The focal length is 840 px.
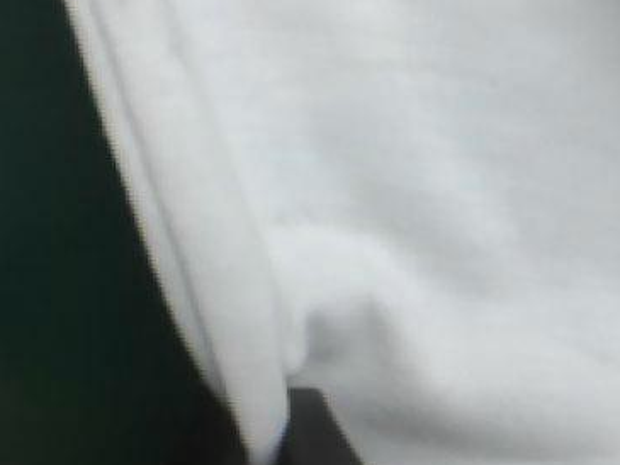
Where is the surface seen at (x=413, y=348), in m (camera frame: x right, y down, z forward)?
(0.015, 0.017, 0.125)

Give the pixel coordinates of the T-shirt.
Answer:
[490, 170]

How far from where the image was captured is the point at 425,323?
0.127 metres

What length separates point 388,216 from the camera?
0.418 ft

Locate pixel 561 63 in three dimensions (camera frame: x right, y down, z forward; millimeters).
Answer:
(38, -26, 131)

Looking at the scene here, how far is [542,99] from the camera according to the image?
131mm

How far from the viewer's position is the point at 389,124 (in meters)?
0.127

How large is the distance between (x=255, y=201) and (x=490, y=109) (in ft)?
0.126

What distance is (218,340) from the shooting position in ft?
0.387

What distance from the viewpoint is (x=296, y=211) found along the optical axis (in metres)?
0.127

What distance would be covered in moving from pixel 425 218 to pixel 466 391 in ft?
0.086

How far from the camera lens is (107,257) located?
0.112 metres

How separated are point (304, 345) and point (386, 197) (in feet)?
0.083

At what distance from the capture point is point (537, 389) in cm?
12.8

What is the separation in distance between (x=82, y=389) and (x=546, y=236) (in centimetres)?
7.3
